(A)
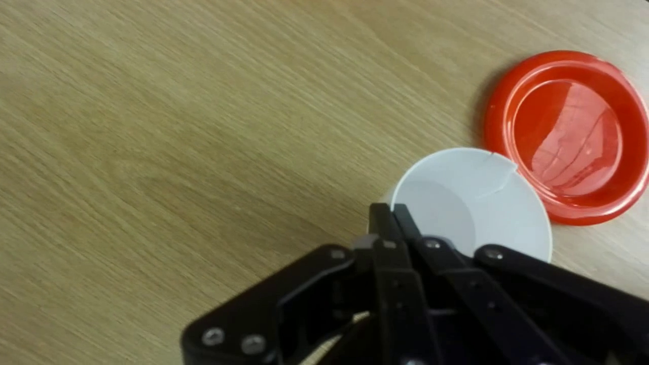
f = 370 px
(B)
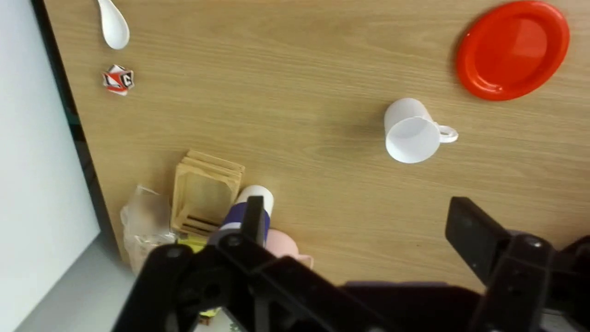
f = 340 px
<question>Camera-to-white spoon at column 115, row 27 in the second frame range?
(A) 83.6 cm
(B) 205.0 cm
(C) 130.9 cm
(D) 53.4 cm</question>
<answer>D</answer>
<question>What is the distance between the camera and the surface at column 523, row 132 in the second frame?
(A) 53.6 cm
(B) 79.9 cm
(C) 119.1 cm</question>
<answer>A</answer>
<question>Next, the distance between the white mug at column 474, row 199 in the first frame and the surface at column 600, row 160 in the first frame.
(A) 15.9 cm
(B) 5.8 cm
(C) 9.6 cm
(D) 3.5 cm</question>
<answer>A</answer>
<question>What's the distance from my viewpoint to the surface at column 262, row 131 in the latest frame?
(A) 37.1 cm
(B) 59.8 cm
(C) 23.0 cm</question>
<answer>B</answer>
